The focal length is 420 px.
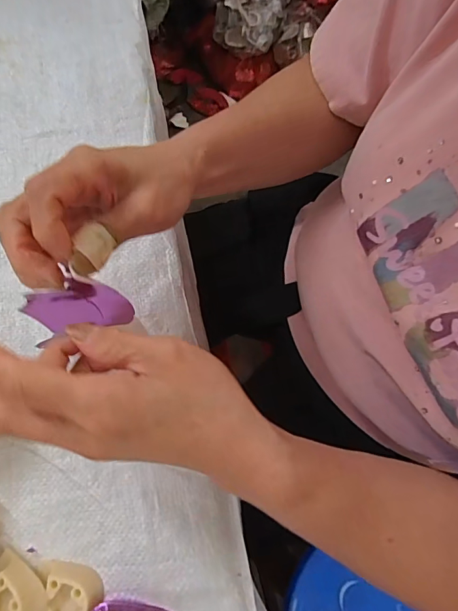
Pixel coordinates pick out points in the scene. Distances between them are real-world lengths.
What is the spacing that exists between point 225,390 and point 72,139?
291mm

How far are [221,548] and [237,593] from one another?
2.9cm

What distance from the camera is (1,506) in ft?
0.95

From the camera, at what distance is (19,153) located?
13.98 inches

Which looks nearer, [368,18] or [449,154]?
[449,154]

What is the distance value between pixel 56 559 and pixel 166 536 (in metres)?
0.08

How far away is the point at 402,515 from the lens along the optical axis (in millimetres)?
228

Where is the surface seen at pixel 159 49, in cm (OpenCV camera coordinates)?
(-20.8, -74.6, 115.9)

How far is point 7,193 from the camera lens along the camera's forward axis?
34.6 cm

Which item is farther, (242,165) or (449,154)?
(242,165)

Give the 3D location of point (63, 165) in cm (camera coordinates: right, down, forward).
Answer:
(-8.1, -6.8, 19.0)

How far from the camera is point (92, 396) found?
170mm

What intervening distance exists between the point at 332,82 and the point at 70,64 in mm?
251

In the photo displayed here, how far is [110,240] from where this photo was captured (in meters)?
0.22

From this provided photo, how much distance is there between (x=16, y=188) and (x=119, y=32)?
19.6 centimetres

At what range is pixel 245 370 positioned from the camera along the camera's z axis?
0.55 m

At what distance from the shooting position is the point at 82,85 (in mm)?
377

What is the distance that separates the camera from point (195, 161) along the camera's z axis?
0.25 m

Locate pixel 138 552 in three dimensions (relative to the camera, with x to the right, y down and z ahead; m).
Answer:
(-0.065, 0.168, 0.294)

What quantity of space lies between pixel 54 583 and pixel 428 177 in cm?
33.7
